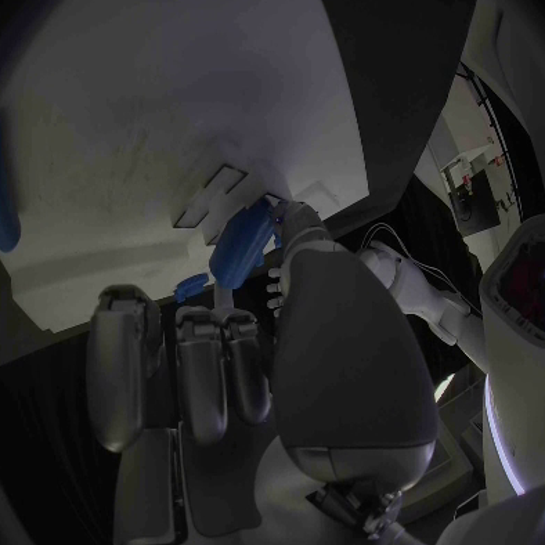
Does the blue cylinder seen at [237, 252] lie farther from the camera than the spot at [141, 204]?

yes

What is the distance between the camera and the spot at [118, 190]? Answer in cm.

7.3

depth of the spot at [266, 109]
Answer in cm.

7.8

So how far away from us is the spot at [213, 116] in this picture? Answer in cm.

7.0

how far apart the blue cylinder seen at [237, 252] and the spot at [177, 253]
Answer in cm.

7.4

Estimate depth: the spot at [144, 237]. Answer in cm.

12.5

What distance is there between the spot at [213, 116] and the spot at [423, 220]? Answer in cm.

147.1

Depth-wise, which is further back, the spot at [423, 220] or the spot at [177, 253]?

spot at [423, 220]

